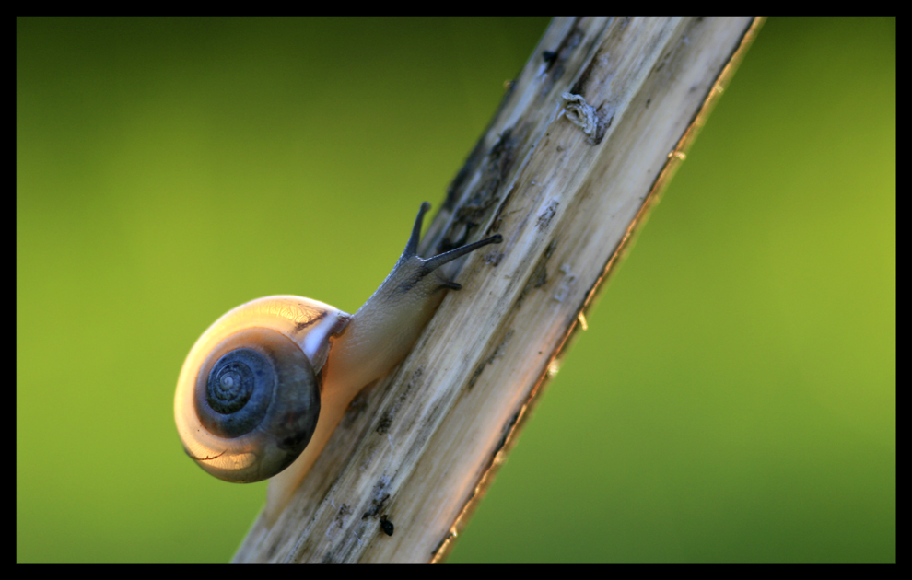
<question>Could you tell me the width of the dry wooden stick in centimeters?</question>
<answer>1.4 cm</answer>
